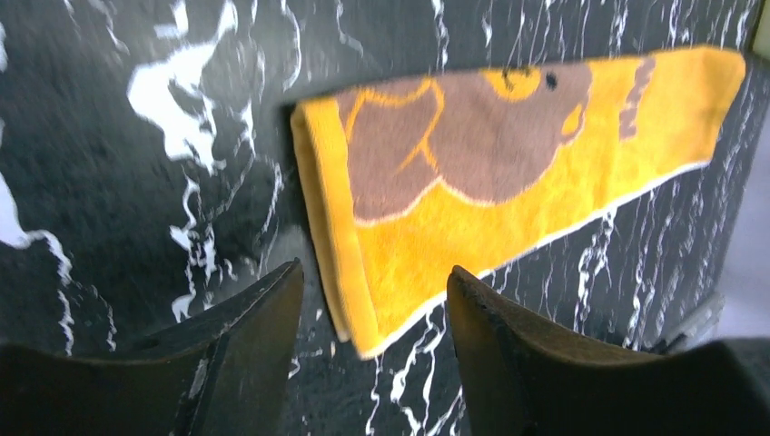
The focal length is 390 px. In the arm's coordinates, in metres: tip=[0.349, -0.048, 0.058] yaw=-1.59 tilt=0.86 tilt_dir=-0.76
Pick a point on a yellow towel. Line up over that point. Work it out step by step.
Yellow towel: at (463, 163)
Where the gripper would land: (335, 251)
Error right in the image ≈ 0.083 m
Error up in the image ≈ 0.031 m
Image right, in the arm's axes = (cos(yaw), sin(yaw)) = (cos(-1.59), sin(-1.59)) = (-0.019, -1.000)
Image up, in the arm's axes = (-sin(yaw), cos(yaw)) = (1.000, -0.019)
Move = error right * image right + error up * image up = 0.083 * (-0.019, -1.000) + 0.031 * (1.000, -0.019) = (0.029, -0.084) m
New position = tip + move = (0.349, -0.048) + (0.029, -0.084) = (0.378, -0.132) m
Distance to move = sqrt(0.029^2 + (-0.084)^2) = 0.089 m
Lined up to begin with (within 0.02 m)? 0.089 >= 0.02, so no
